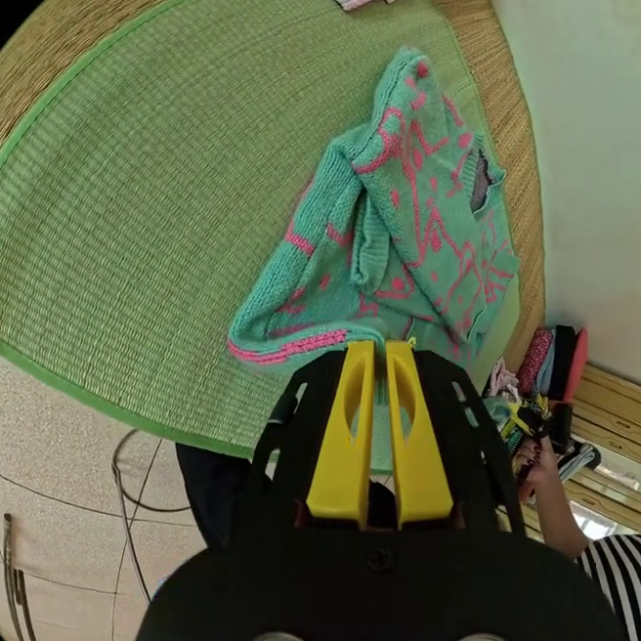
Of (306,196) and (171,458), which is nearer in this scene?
(306,196)

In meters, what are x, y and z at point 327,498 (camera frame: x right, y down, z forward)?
(0.000, 0.044, 0.060)

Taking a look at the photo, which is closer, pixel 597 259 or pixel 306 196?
pixel 306 196

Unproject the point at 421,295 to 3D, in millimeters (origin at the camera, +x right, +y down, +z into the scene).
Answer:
(157, -41, 411)

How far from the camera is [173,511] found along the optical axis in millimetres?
891

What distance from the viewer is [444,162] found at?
35.0 cm

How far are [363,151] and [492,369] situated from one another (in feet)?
2.780

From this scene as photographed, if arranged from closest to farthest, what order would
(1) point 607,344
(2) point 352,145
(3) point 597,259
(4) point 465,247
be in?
(2) point 352,145
(4) point 465,247
(3) point 597,259
(1) point 607,344

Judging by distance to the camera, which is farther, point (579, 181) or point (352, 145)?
point (579, 181)

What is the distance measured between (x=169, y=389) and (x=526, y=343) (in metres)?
1.354

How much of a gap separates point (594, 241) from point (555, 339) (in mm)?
621

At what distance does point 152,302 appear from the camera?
0.212 metres

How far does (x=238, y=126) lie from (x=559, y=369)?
58.51 inches

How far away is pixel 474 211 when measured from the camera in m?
0.454

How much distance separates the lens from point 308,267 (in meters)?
0.278

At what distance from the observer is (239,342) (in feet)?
0.833

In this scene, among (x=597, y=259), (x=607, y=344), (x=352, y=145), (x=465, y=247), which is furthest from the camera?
(x=607, y=344)

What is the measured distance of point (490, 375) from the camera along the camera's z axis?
81.0cm

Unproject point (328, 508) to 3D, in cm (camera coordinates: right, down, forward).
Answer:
(0.0, 4.6, 5.8)

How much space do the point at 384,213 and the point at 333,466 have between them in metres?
0.292

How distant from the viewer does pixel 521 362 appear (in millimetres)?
1068

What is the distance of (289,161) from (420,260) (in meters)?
0.224

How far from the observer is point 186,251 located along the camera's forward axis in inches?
8.60
